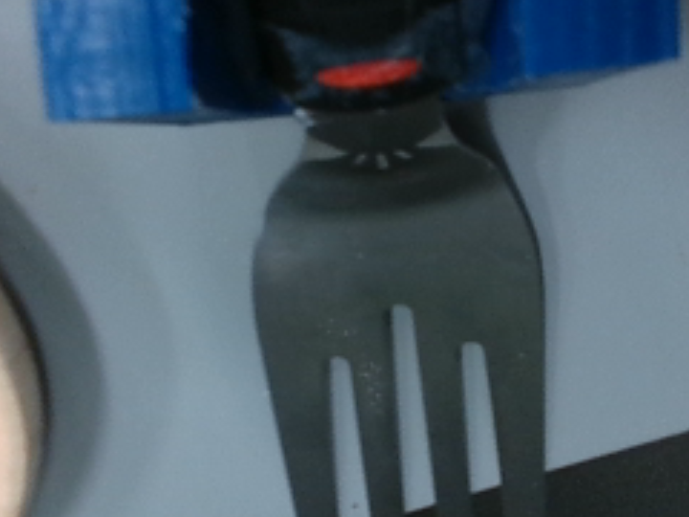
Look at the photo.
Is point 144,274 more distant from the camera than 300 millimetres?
No.
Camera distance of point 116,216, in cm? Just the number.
12.6
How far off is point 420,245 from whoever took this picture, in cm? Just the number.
12.1
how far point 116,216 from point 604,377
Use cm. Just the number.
7.7
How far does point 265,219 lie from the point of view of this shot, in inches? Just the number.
4.7
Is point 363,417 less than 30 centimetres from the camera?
Yes.
